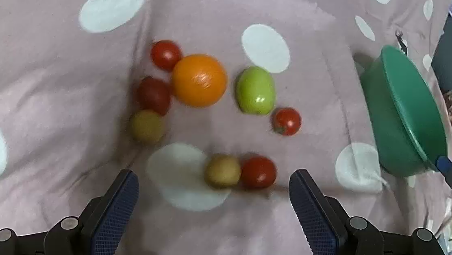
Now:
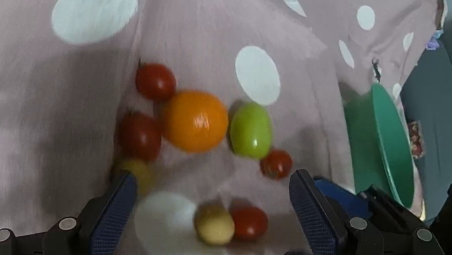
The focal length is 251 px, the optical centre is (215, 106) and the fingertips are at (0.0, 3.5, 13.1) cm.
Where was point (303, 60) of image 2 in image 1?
[312, 33]
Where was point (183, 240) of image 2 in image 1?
[193, 182]
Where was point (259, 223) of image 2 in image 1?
[268, 171]
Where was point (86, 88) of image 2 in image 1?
[107, 61]
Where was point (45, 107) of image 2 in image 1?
[76, 79]
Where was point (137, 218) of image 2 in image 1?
[150, 163]
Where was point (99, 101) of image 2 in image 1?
[118, 71]
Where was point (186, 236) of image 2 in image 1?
[195, 178]
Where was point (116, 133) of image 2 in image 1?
[134, 93]
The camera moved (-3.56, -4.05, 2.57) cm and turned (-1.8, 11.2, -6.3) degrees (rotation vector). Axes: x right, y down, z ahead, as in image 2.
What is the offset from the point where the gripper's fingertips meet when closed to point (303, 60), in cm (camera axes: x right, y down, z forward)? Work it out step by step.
Same point in image 1: (312, 33)
Lens distortion: too large to triangulate
Depth by eye ~ 32.6 cm
Right of the camera ~ 12.2 cm
Down from the camera ~ -6.3 cm
Offset = (right, down, depth) - fingertips = (12.2, -6.3, 32.6) - (0.0, 3.5, 13.1) = (12.2, -9.8, 19.5) cm
If I closed now, would that point be between the fingertips? no
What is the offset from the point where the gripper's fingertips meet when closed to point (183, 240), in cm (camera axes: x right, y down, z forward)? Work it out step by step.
Same point in image 1: (193, 182)
Lens distortion: too large to triangulate
Depth by eye ~ 14.2 cm
Right of the camera ~ -2.0 cm
Down from the camera ~ 8.5 cm
Offset = (right, down, depth) - fingertips = (-2.0, 8.5, 14.2) - (0.0, 3.5, 13.1) = (-2.0, 5.0, 1.1) cm
If I closed now, would that point be between the fingertips? no
